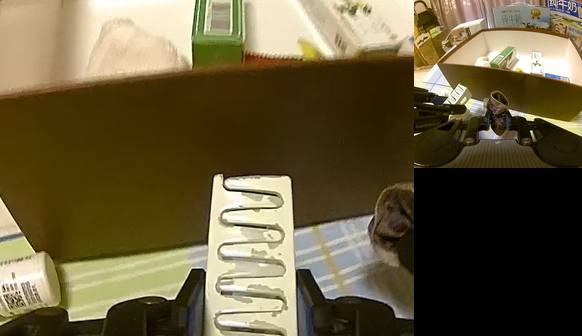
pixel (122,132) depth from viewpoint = 166 mm
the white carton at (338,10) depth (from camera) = 325 mm
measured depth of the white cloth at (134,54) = 252 mm
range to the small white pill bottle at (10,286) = 205 mm
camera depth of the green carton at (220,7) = 276 mm
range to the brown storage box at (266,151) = 190 mm
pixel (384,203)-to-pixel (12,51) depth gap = 32 mm
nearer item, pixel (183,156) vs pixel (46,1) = pixel (183,156)
